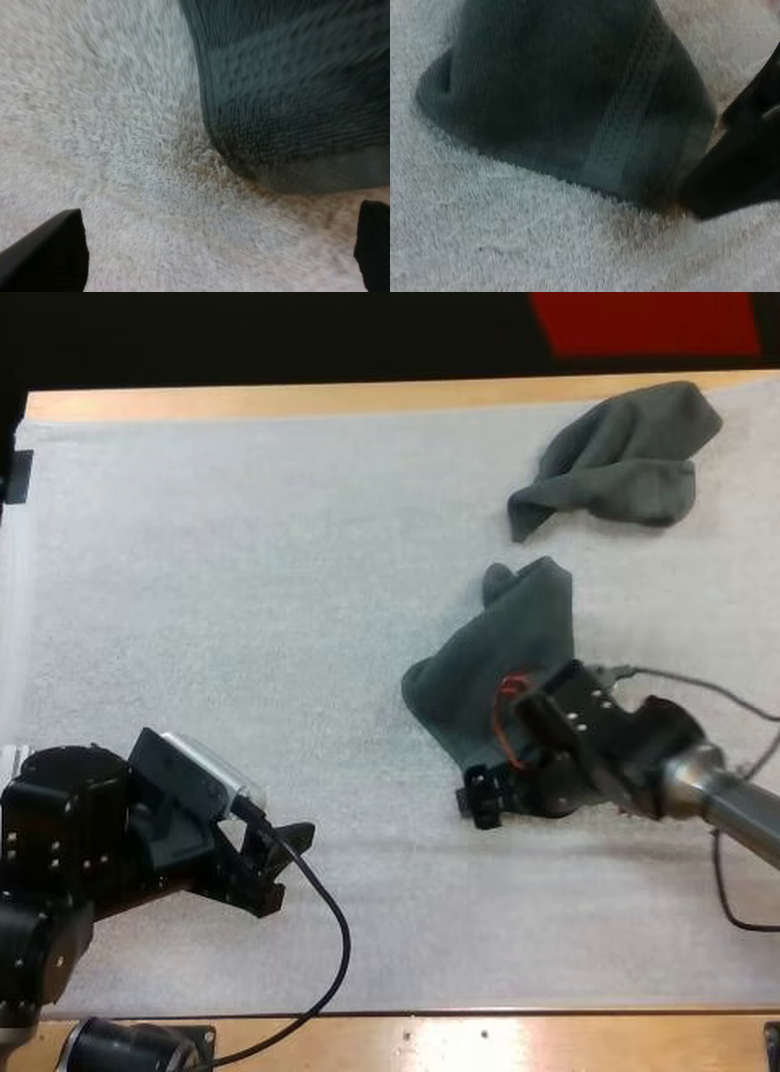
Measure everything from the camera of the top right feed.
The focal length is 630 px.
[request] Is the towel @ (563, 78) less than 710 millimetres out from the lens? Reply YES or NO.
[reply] YES
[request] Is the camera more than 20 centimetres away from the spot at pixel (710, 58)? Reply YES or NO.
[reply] YES
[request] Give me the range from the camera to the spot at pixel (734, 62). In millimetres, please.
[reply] 468 millimetres
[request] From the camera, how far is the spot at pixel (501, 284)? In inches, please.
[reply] 13.5 inches
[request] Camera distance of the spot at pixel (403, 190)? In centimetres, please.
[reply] 35.5 centimetres
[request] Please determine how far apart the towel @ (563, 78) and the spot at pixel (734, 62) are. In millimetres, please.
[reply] 166 millimetres
